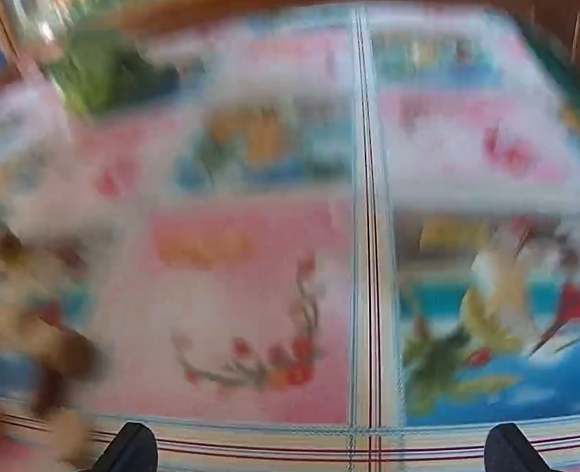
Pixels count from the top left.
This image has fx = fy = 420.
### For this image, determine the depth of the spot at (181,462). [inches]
Approx. 5.6 inches

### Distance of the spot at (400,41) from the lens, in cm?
Approx. 39.9 centimetres

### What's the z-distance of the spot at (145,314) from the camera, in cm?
Approx. 19.9 centimetres

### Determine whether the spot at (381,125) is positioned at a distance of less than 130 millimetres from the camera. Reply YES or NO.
NO

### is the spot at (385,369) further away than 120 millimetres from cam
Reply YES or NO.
YES

